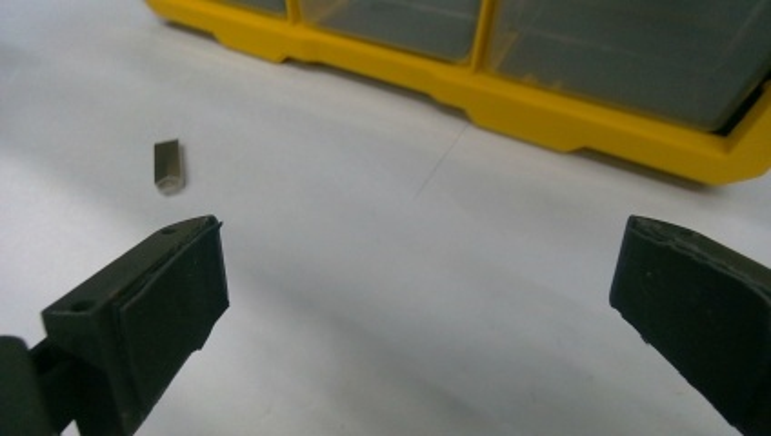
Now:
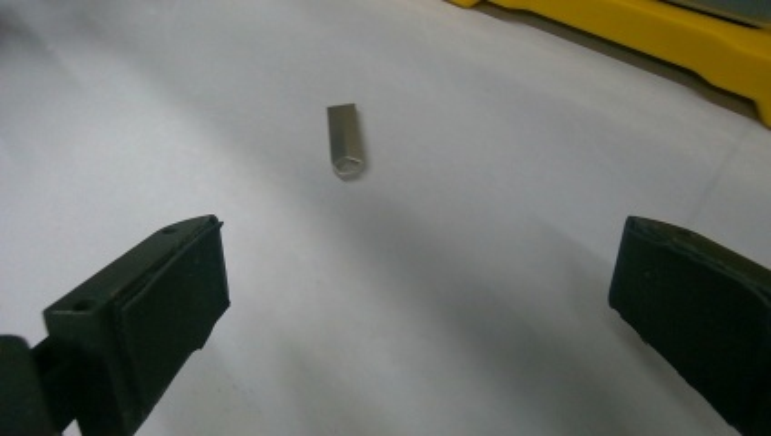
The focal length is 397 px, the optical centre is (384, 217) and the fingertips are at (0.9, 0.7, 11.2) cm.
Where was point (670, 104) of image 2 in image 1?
[417, 117]
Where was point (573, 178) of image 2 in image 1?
[348, 174]
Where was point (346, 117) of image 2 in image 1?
[170, 149]
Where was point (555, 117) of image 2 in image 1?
[338, 134]
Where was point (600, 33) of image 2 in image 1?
[372, 75]
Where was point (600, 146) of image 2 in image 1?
[368, 150]
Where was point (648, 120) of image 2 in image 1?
[401, 129]
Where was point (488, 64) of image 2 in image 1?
[291, 102]
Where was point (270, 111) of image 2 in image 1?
[102, 152]
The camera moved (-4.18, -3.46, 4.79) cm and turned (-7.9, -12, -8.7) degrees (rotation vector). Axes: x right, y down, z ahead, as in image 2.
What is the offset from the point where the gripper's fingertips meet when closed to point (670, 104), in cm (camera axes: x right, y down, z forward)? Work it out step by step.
Match in image 1: (417, 117)
Lens distortion: small
Corrected for the turn = (417, 117) rotated by (7.9, 12, 8.7) degrees = (528, 64)
Parallax in x = 528 - 670 = -142 px
Pixels from centre = 528 - 384 = 144 px
Depth = (focal length * move right - pixels from centre * move ahead) / parallax = (397 * (-4.18) - 144 * 4.79) / (-142) = (-1659.46 - 689.76) / (-142) = -2349.22 / (-142) = 16.5 cm
Right of the camera: about 12.0 cm
Down from the camera: about -4.8 cm
From the fingertips = (right, down, depth) - fingertips = (12.0, -4.8, 16.5) - (0.9, 0.7, 11.2) = (11.1, -5.5, 5.3) cm
Would closing now pinch that exact spot? no
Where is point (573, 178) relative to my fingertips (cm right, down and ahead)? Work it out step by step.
Match in image 1: (348, 174)
Lens distortion: small
Corrected for the turn = (348, 174) rotated by (7.9, 12, 8.7) degrees = (443, 118)
Parallax in x = 443 - 573 = -130 px
Pixels from centre = 443 - 384 = 59 px
Depth = (focal length * move right - pixels from centre * move ahead) / parallax = (397 * (-4.18) - 59 * 4.79) / (-130) = (-1659.46 - 282.61) / (-130) = -1942.07 / (-130) = 14.9 cm
Right of the camera = (x - centre x) * depth / focal length = (573 - 384) * 14.9 / 397 = 7.1 cm
Down from the camera = (y - centre y) * depth / focal length = (178 - 217) * 14.9 / 397 = -1.5 cm
From the fingertips = (right, down, depth) - fingertips = (7.1, -1.5, 14.9) - (0.9, 0.7, 11.2) = (6.2, -2.2, 3.7) cm
Would closing now pinch that exact spot? no
